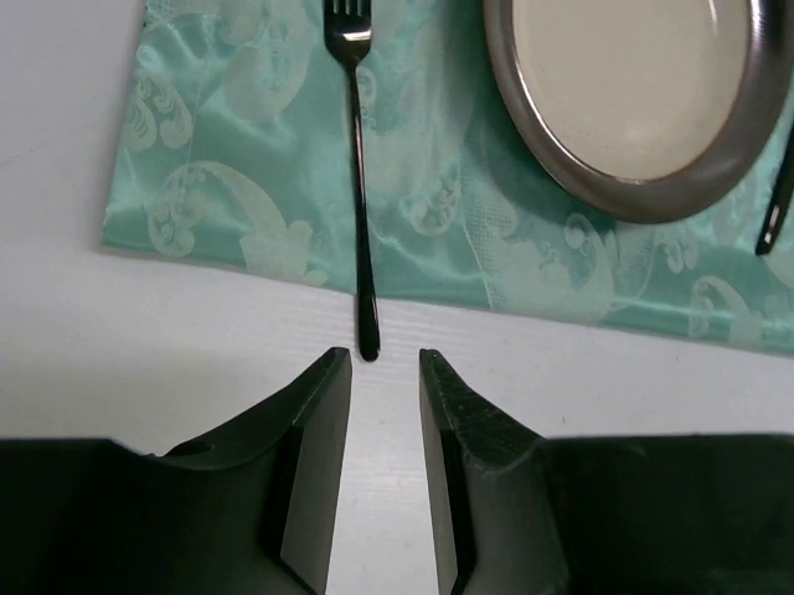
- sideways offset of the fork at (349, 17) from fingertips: 0.02 meters to the left
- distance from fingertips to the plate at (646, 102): 0.26 meters
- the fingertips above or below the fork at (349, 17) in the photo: below
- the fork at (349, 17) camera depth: 0.24 meters
